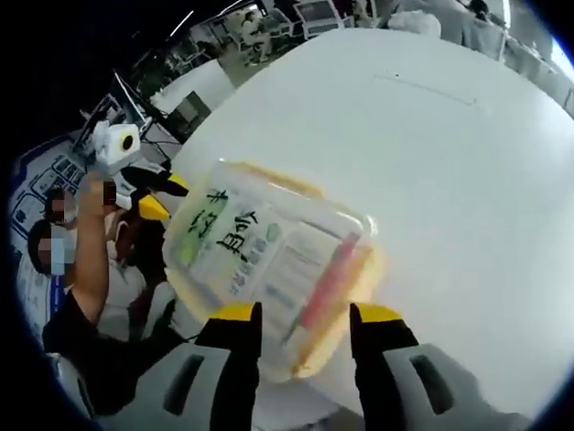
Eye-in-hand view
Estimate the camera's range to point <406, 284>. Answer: around 6.8 in
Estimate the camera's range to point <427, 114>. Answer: around 9.7 in
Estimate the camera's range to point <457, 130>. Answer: around 8.3 in
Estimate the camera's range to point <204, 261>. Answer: around 8.3 in
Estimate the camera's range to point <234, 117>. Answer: around 18.2 in
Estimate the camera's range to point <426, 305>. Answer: around 6.0 in
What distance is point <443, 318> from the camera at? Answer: around 5.4 in
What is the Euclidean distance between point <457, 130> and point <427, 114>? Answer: around 2.5 in
